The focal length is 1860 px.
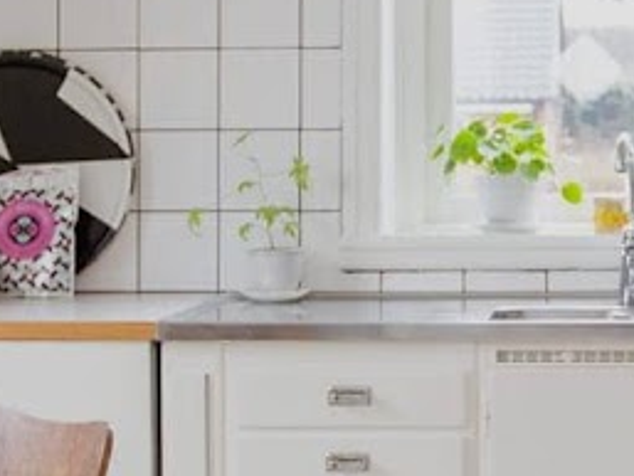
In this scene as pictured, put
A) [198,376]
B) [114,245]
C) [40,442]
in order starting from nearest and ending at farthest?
1. [40,442]
2. [198,376]
3. [114,245]

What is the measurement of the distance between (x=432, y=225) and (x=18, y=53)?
844 mm

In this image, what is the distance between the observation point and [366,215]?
3.48m

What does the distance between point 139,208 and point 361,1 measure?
1.88 ft

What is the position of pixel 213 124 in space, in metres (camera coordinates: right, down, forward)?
(-0.19, -0.21, 3.54)

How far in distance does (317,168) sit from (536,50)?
50cm

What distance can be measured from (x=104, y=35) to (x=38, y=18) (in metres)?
0.13

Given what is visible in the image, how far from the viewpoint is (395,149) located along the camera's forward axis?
357 cm

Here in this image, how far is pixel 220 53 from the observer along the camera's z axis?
353cm

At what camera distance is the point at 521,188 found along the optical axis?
11.3 ft

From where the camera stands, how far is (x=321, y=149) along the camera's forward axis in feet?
11.5

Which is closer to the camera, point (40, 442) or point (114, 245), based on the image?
point (40, 442)

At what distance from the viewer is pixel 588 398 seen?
2.90 metres

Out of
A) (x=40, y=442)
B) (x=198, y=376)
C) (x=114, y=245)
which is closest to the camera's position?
(x=40, y=442)

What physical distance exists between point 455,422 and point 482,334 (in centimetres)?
15

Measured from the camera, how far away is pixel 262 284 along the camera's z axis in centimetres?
334

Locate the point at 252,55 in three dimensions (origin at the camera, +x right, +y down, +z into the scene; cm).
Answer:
(-12, -34, 352)

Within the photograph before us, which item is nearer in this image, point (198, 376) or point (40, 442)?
point (40, 442)

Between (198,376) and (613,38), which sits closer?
(198,376)

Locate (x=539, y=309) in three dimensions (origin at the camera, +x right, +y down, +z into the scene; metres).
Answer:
(0.38, 0.12, 3.21)

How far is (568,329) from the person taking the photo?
2883mm

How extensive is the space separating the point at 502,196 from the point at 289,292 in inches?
17.5

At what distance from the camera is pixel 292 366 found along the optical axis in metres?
2.97
